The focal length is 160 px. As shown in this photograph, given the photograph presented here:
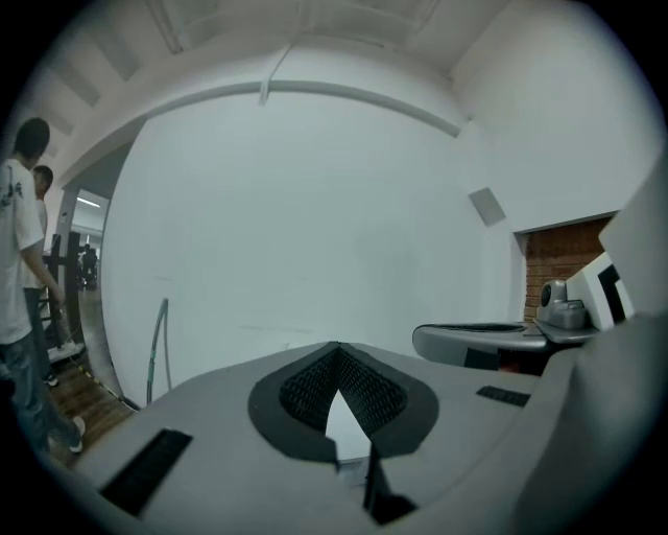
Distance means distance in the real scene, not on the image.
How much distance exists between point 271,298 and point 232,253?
234mm

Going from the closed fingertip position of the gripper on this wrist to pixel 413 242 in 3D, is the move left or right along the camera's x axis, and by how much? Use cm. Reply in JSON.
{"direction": "right", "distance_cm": 33.6}

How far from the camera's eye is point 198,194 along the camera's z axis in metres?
0.525

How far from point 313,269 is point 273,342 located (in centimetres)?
32.5

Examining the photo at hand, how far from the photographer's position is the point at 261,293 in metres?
0.555

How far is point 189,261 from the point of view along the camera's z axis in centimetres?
51.6

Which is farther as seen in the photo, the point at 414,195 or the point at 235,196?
the point at 414,195

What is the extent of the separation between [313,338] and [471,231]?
3.184 ft

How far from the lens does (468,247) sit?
27.37 inches

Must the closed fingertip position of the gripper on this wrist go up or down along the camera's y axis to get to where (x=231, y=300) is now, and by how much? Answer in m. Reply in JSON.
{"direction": "down", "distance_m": 0.079}

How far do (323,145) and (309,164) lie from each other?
0.406 ft

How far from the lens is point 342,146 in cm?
61.7

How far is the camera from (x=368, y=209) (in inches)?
24.41

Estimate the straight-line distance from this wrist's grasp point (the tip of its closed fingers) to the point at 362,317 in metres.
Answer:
0.521

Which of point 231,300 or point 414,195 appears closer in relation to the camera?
point 231,300

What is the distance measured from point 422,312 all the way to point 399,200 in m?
0.514

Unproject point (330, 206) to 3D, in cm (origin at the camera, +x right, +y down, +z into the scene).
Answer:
(-1.9, -23.7, 59.9)

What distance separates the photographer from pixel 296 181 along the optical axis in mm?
585

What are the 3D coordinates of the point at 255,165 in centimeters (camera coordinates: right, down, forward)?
(-34.0, -42.9, 56.2)

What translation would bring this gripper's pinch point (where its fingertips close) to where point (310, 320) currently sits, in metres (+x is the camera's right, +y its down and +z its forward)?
(-0.101, 0.152, 0.464)

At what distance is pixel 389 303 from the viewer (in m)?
0.617

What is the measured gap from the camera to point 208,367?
50.5 centimetres

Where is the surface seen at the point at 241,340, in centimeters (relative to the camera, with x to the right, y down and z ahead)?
(-36.9, 29.2, 53.5)

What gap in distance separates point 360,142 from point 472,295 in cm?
97.2
